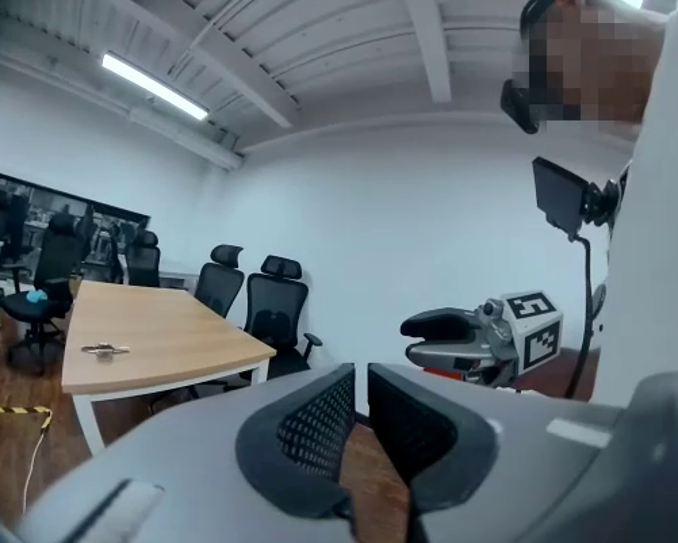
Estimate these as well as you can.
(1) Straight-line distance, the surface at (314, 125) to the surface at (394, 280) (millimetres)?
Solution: ~1570 mm
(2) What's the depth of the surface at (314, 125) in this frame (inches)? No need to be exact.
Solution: ~65 in
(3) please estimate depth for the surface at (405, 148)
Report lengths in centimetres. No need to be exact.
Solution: ~132 cm
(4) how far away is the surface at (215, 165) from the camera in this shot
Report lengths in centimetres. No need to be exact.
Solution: ~254 cm
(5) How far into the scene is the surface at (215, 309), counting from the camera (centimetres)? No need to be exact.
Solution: ~124 cm
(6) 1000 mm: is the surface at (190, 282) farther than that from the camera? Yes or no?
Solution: Yes
